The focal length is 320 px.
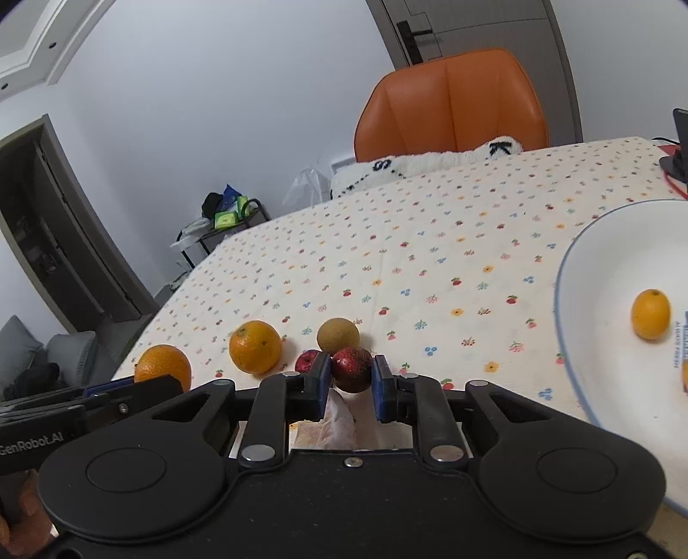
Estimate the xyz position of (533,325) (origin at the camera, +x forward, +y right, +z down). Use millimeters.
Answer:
(165, 104, 24)

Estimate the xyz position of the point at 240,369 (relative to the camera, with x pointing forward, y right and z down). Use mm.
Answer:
(217, -82, 62)

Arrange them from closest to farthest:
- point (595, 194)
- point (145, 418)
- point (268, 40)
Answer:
point (145, 418), point (595, 194), point (268, 40)

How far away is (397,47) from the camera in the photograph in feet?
3.944

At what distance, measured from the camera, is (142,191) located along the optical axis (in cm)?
192.3

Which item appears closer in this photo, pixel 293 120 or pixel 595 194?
pixel 595 194

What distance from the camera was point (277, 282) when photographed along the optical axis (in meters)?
0.324

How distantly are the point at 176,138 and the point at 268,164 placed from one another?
26.75 inches

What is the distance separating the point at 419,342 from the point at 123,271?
9.179 feet

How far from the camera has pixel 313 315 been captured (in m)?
0.254

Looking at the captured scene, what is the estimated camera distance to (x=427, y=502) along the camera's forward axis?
4.4cm

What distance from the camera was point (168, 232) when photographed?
2.120m

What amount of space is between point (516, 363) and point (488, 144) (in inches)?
20.99

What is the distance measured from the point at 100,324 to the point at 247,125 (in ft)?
9.375

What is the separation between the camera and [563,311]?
0.119 meters

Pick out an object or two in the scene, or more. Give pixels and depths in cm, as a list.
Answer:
- white bowl [602,344]: 12.1 cm
- dark red fruit [351,368]: 13.0 cm

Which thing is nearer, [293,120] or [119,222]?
[293,120]

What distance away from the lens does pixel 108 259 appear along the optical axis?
6.983ft
